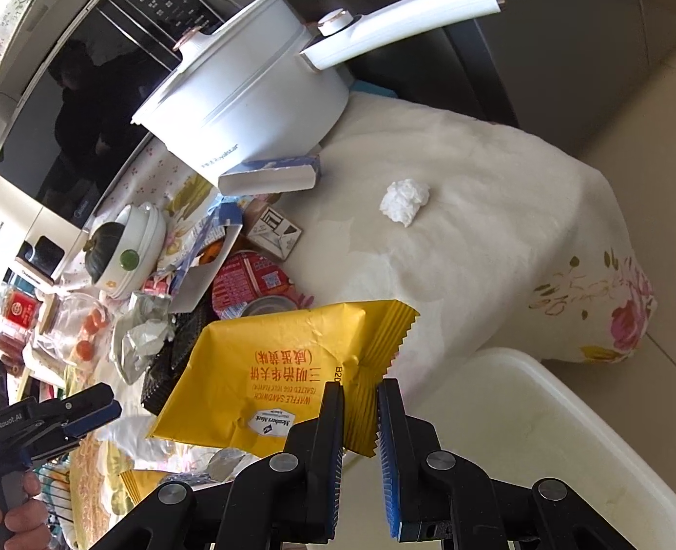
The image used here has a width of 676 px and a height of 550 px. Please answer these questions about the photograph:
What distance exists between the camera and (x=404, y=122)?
0.34m

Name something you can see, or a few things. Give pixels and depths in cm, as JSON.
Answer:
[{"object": "yellow wrapper", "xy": [281, 379], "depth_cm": 12.6}]

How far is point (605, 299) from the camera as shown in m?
0.24

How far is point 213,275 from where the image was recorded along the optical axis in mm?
279

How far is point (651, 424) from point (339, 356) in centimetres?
46.9

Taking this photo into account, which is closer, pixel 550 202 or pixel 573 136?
pixel 550 202

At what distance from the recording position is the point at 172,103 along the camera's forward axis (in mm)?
308

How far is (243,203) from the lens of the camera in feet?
1.09

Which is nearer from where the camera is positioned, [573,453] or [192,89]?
[573,453]

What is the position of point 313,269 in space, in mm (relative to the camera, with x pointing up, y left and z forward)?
(5, 20, 302)

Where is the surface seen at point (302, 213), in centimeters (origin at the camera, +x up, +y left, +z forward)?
(6.1, 3.5, 35.5)

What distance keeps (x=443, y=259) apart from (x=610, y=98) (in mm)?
541

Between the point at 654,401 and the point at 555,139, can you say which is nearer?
the point at 654,401

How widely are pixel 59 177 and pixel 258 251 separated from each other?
49.2 centimetres

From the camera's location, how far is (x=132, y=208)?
1.713 ft

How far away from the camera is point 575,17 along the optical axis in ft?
1.06

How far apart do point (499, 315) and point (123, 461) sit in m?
0.46

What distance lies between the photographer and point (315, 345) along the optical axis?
11.8cm
